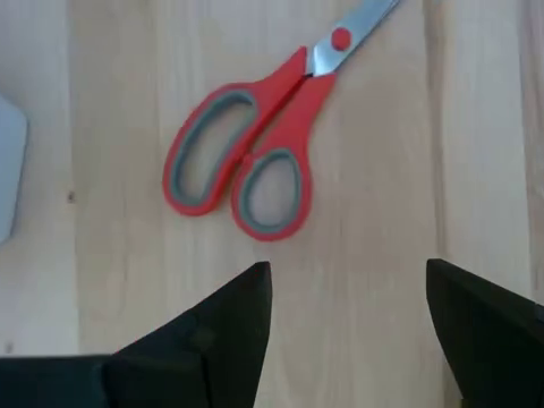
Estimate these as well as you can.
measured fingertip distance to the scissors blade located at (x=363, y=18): 13.6 cm.
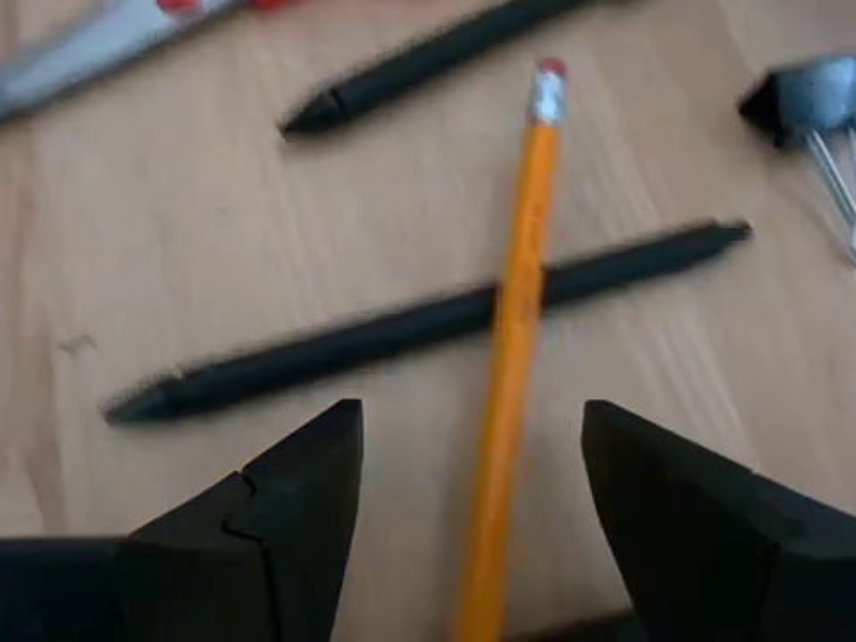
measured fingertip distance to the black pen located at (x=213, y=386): 5.0 cm.
